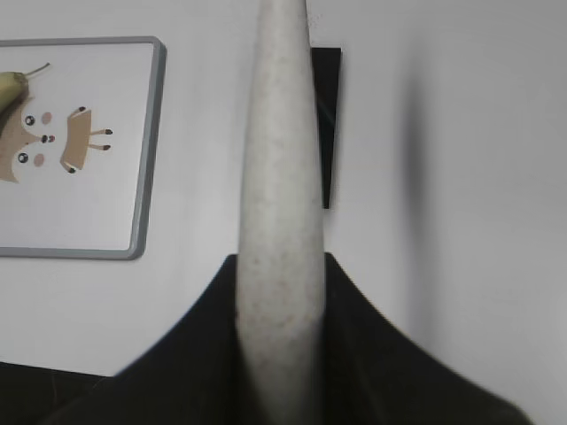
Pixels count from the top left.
> Under 8 inches from the camera, the point at x=51, y=293? (yes/no)
No
> distance from camera to the point at x=290, y=377? Use inches.
3.3 inches
> Measured from the camera, is the point at x=371, y=328 farther than the point at x=81, y=267? (yes/no)
No
> Say the depth of the point at x=322, y=347. Use inches.
3.5 inches
> Along the viewing direction, how far away is the point at x=112, y=349? Use inches.
14.9 inches
> please estimate depth for the point at x=337, y=109
Use inches.
16.0 inches
> Give the 3D distance separating the point at x=51, y=293 and the point at x=371, y=328. Use inches.
15.5 inches
